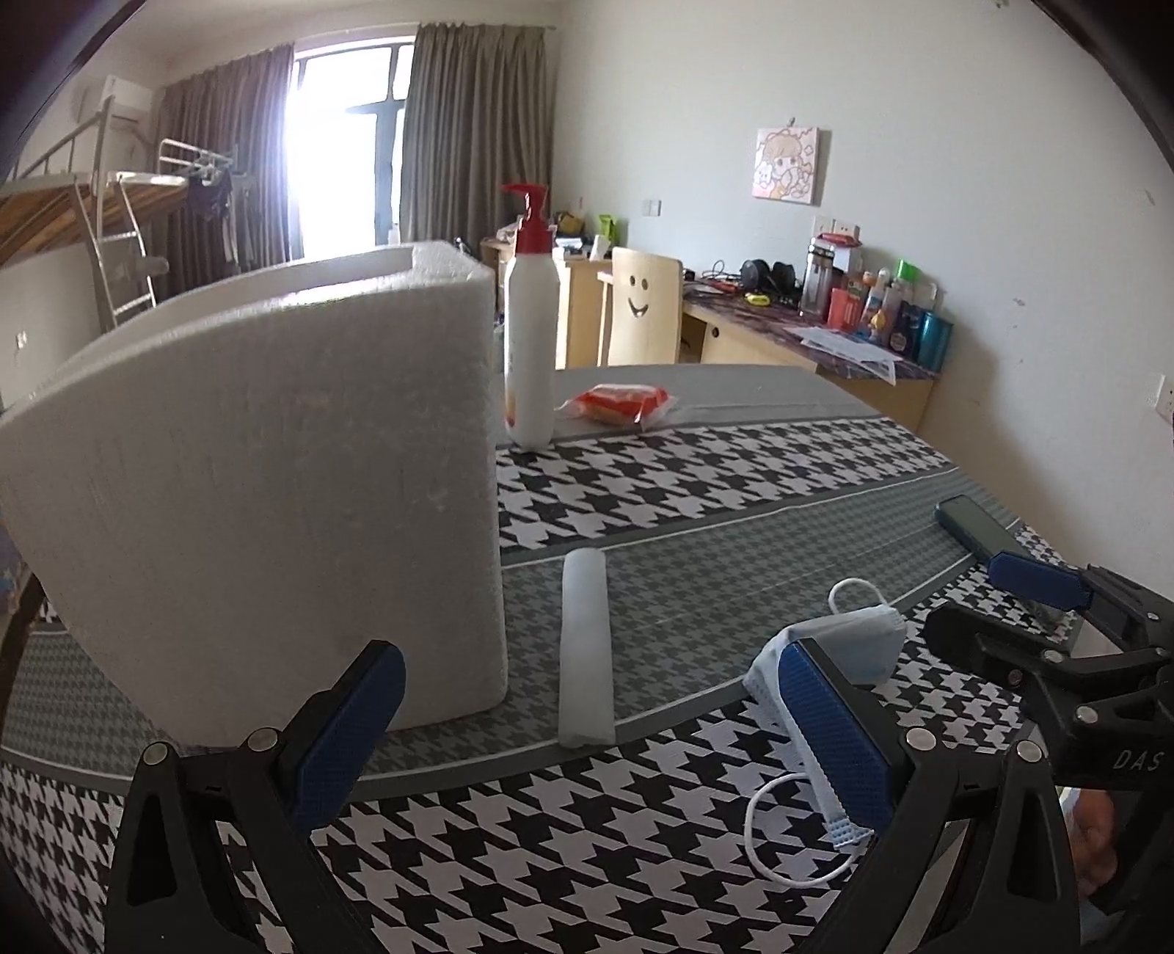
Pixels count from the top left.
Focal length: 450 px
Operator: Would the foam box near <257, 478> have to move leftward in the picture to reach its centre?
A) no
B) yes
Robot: A) no
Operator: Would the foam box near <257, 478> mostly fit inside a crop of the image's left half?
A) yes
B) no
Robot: A) yes
